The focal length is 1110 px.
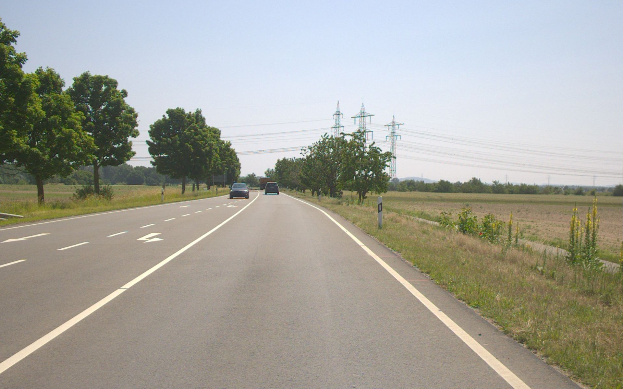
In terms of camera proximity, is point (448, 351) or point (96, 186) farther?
point (96, 186)

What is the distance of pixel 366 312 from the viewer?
1270 centimetres

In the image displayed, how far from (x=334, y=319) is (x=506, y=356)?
2813 mm

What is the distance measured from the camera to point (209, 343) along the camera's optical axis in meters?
10.3

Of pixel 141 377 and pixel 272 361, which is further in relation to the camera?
pixel 272 361

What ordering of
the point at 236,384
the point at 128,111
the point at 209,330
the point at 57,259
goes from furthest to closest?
the point at 128,111 → the point at 57,259 → the point at 209,330 → the point at 236,384

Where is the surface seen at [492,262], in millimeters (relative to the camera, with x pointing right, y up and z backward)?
(3322, -1297, -20182)

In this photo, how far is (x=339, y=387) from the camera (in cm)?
816

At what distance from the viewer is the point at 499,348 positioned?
1008 centimetres

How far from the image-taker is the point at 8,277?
17.1 m

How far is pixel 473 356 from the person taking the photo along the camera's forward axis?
9.57 meters

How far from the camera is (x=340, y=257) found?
2144 cm

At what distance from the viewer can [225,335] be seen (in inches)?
426

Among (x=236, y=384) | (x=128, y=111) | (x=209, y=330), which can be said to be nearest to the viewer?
(x=236, y=384)

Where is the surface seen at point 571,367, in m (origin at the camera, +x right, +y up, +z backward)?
(2.10, -1.41, -8.92)

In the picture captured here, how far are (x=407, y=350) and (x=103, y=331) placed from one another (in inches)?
125

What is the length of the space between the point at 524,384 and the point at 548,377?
326 millimetres

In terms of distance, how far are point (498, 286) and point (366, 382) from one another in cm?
679

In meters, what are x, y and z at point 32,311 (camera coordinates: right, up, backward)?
(-3.19, -1.38, -12.80)

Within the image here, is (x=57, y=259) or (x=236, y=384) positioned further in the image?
(x=57, y=259)

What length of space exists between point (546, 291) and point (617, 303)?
1.19 meters

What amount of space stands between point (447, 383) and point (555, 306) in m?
5.02

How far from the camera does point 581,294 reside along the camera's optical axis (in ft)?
48.9
